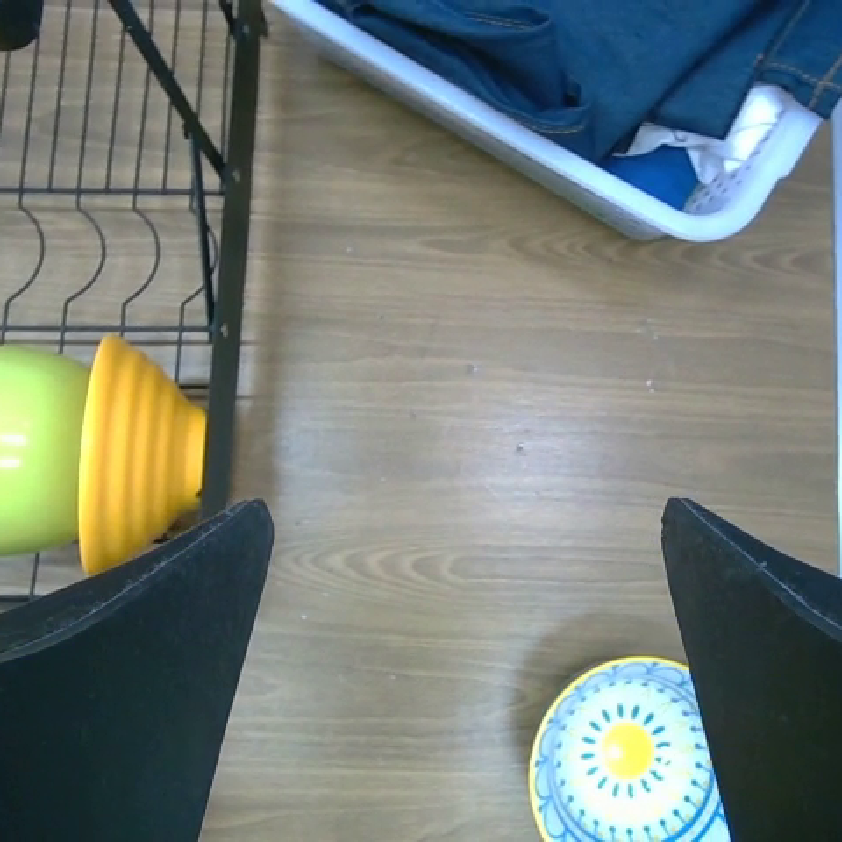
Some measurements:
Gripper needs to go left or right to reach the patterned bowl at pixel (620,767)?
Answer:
Right, that's it.
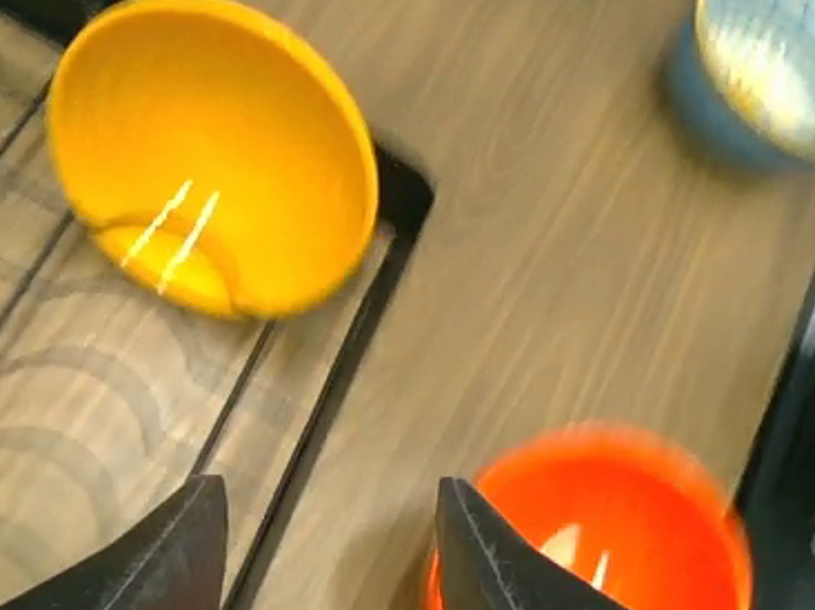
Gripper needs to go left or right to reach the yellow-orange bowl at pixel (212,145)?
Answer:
Left, that's it.
